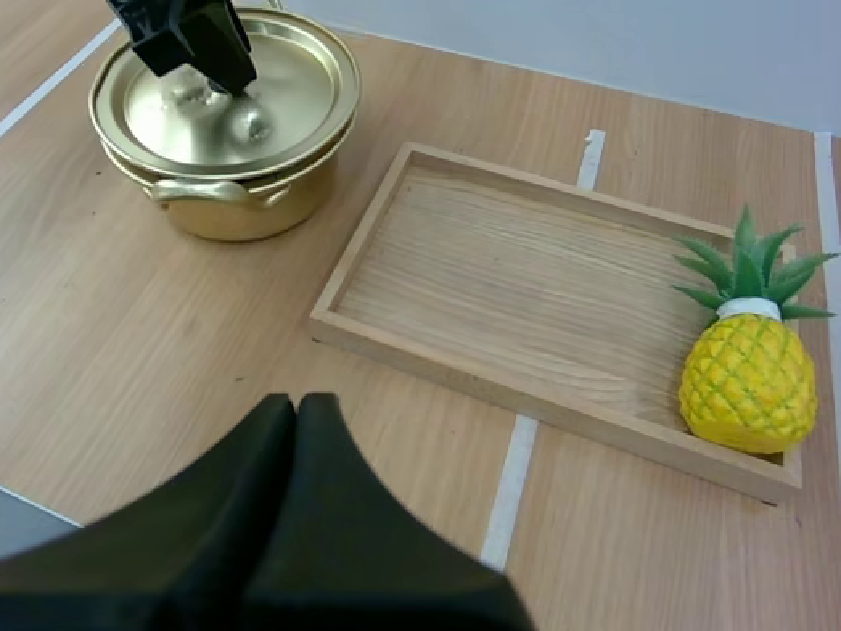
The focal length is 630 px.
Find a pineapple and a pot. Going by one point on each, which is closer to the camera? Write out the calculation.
Pineapple: at (748, 401), depth ≈ 28.5 cm
Pot: at (238, 168), depth ≈ 36.5 cm
Depths: 28.5 < 36.5
Closer to the camera: pineapple
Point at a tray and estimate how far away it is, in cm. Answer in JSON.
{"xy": [499, 284], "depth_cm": 39.0}
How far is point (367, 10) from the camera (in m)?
0.554
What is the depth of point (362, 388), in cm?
35.7
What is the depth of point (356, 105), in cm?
39.9
